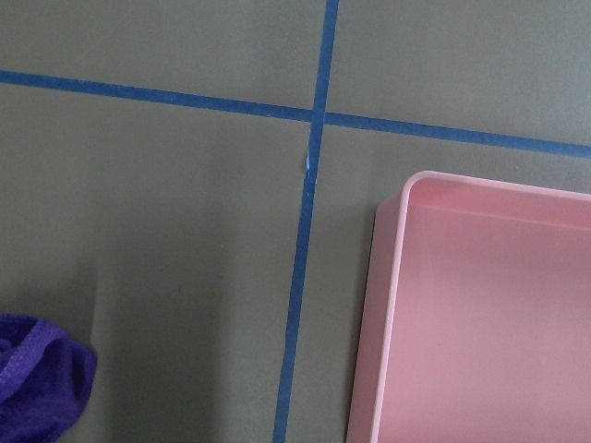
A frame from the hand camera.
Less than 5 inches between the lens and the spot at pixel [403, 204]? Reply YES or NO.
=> NO
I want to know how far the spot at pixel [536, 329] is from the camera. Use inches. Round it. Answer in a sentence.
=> In this image, the depth of the spot at pixel [536, 329] is roughly 14 inches.
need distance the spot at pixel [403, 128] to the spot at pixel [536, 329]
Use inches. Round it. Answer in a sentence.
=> The spot at pixel [536, 329] lies at a distance from the spot at pixel [403, 128] of about 8 inches.
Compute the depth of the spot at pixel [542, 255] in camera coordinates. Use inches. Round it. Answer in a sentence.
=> Looking through the camera, the spot at pixel [542, 255] is about 14 inches away.
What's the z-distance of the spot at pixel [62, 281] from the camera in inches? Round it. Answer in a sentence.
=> In camera coordinates, the spot at pixel [62, 281] has a depth of 13 inches.
